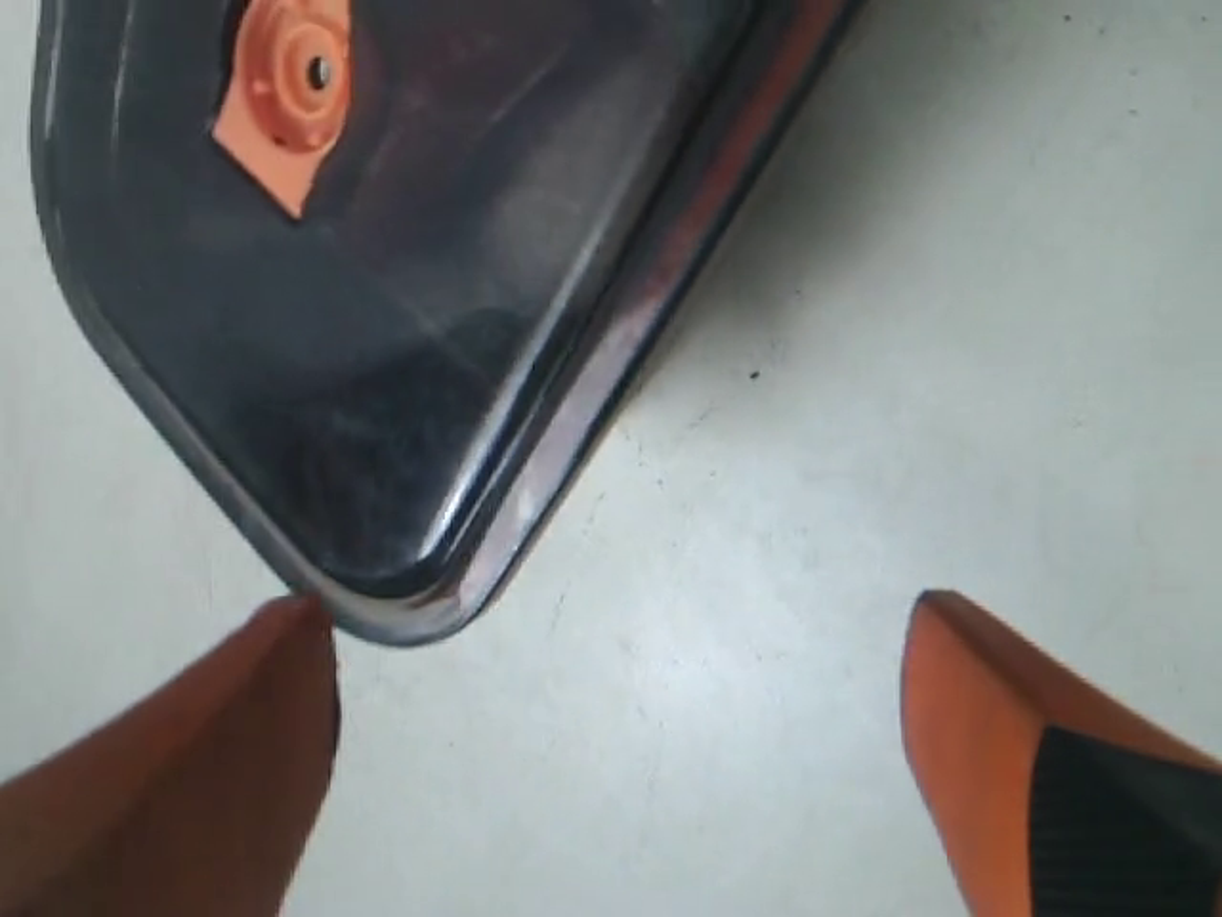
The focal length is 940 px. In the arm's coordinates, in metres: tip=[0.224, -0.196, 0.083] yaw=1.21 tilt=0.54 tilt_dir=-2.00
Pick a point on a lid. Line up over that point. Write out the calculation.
Lid: pixel (354, 230)
Spot straight below the gripper: (848, 447)
Gap right in the picture ≈ -0.070 m
Gap up in the picture ≈ 0.047 m
Picture right, in the arm's axes = (cos(yaw), sin(yaw)) = (cos(1.21), sin(1.21)) = (0.353, 0.936)
Picture up, in the arm's axes = (-sin(yaw), cos(yaw)) = (-0.936, 0.353)
Move = gap right * picture right + gap up * picture up = -0.070 * (0.353, 0.936) + 0.047 * (-0.936, 0.353) = (-0.069, -0.049) m
Target = tip + move = (0.224, -0.196) + (-0.069, -0.049) = (0.155, -0.245) m
Distance to move = sqrt((-0.069)^2 + (-0.049)^2) = 0.085 m
Already lined up (within 0.02 m)? 0.085 >= 0.02, so no
